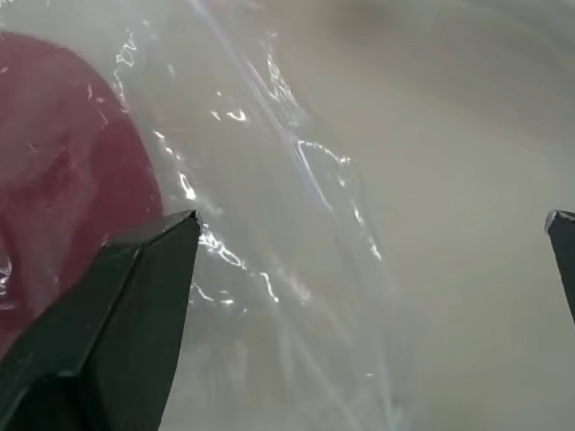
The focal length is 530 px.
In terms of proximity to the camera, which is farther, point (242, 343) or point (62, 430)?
point (242, 343)

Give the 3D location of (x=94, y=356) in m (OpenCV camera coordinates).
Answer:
(-0.022, 0.016, 0.062)

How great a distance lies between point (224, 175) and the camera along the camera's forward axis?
16.2 centimetres

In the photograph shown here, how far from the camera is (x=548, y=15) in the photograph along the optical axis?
0.878 feet

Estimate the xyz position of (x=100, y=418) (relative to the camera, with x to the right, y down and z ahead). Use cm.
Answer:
(-2.2, 2.4, 6.4)

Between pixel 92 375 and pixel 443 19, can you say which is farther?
pixel 443 19

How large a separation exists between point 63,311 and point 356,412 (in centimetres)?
10.1

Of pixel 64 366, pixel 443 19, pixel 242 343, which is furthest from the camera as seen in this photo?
pixel 443 19

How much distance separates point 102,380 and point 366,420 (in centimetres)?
10.0

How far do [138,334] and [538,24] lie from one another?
267mm

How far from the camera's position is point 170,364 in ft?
0.282

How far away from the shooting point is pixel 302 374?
0.480ft

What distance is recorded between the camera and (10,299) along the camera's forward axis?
0.311ft

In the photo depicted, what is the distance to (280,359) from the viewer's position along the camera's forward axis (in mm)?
146

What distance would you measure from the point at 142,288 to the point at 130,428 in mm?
18

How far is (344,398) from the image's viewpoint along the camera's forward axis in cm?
14.6

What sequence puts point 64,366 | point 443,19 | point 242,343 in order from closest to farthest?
point 64,366 < point 242,343 < point 443,19

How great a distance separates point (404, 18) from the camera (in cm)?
22.9

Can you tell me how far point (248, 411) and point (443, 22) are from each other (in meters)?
0.190

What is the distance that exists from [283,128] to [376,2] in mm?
92

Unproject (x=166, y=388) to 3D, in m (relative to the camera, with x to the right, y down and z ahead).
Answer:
(-0.019, 0.027, 0.084)

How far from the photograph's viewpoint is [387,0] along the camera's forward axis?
23.0cm
